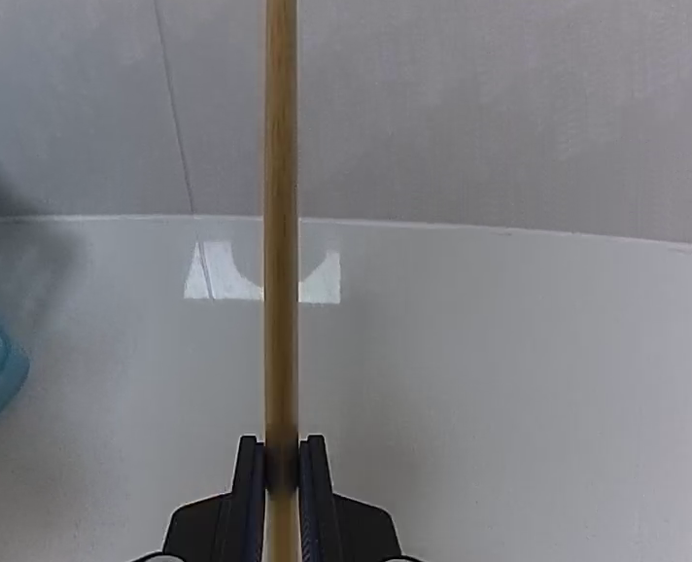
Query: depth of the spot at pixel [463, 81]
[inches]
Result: 12.3 in
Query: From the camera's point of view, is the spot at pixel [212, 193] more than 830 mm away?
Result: no
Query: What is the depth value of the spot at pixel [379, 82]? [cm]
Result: 31.4 cm
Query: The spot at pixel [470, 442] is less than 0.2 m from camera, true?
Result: no
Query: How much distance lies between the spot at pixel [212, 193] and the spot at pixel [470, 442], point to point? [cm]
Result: 22.4 cm
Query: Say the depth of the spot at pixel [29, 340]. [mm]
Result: 336 mm
